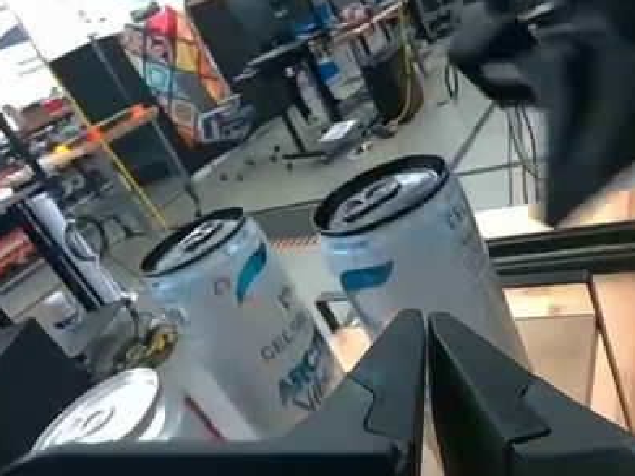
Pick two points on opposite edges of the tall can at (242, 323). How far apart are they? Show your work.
Actual size ≈ 5.4 cm
Opposite edges: (191, 354), (295, 292)
Size in pixels = √((295 - 191)² + (354 - 292)²) = 121 px
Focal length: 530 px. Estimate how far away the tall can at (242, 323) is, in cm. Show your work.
Distance from the camera = focal length × actual size / size in pixels = 530 × 5.4 / 121 = 23.7 cm
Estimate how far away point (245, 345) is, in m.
0.23
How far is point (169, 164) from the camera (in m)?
4.01
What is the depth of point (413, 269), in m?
0.20
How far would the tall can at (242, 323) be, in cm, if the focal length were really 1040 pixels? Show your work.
Distance from the camera = focal length × actual size / size in pixels = 1040 × 5.4 / 121 = 46.4 cm
